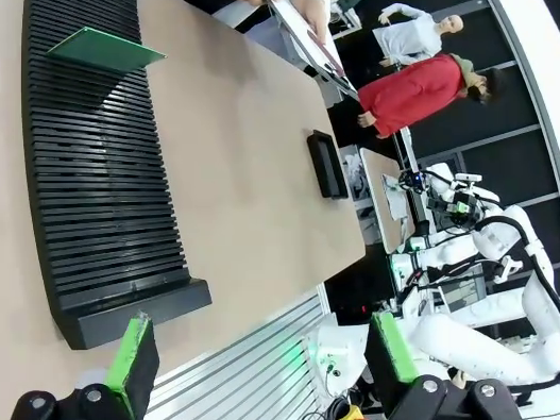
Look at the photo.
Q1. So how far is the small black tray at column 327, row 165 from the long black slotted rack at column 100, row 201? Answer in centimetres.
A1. roughly 77.0 cm

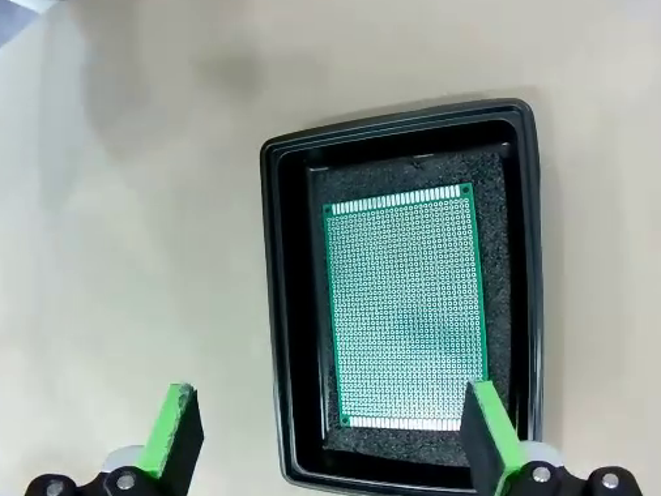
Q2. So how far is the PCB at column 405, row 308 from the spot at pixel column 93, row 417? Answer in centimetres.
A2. roughly 30.0 cm

